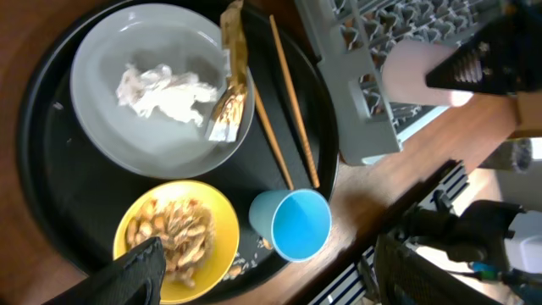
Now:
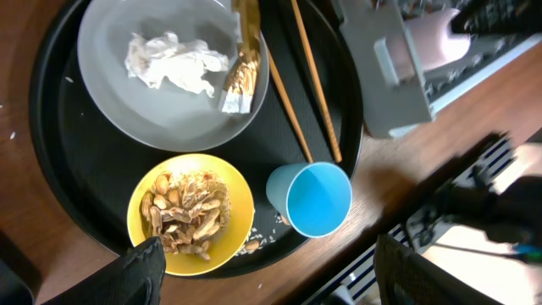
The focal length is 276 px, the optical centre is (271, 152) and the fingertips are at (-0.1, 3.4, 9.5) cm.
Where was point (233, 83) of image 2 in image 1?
[221, 114]
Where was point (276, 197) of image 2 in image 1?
[260, 223]
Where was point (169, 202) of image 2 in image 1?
[155, 228]
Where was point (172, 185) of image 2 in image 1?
[157, 211]
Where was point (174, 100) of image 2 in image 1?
[162, 128]
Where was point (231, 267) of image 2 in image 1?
[214, 293]
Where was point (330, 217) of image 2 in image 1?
[312, 240]
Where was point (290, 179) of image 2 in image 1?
[274, 206]
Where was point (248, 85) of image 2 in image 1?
[235, 115]
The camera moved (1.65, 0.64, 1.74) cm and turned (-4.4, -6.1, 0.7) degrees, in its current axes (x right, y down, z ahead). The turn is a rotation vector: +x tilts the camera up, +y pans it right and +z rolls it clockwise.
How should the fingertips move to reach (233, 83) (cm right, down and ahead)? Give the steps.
Same point in image 1: (221, 114)
Lens distortion: small
With the camera's turn undone = (221, 114) rotated by (4.4, 6.1, -0.7) degrees = (250, 93)
Parallax in x = 250 - 233 = 17 px
Pixels from centre = 250 - 271 = -21 px
Depth = (focal length · move right - pixels from centre · move ahead) / parallax = (276 · 1.65 - (-21) · 1.74) / 17 = (455.4 - (-36.54)) / 17 = 491.94 / 17 = 28.9 cm
Right of the camera = (x - centre x) · depth / focal length = (233 - 271) · 28.9 / 276 = -4.0 cm
Down from the camera = (y - centre y) · depth / focal length = (83 - 152) · 28.9 / 276 = -7.2 cm
Offset = (right, down, depth) - fingertips = (-4.0, -7.2, 28.9) - (-0.1, 3.4, 9.5) = (-3.9, -10.6, 19.4) cm
Between the fingers? no
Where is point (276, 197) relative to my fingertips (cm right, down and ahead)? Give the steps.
Same point in image 1: (260, 223)
Lens distortion: small
With the camera's turn undone = (260, 223) rotated by (4.4, 6.1, -0.7) degrees = (290, 201)
Parallax in x = 290 - 276 = 14 px
Pixels from centre = 290 - 271 = 19 px
Depth = (focal length · move right - pixels from centre · move ahead) / parallax = (276 · 1.65 - 19 · 1.74) / 14 = (455.4 - 33.06) / 14 = 422.34 / 14 = 30.2 cm
Right of the camera = (x - centre x) · depth / focal length = (276 - 271) · 30.2 / 276 = 0.5 cm
Down from the camera = (y - centre y) · depth / focal length = (197 - 152) · 30.2 / 276 = 4.9 cm
Offset = (right, down, depth) - fingertips = (0.5, 4.9, 30.2) - (-0.1, 3.4, 9.5) = (0.6, 1.5, 20.7) cm
Between the fingers? no
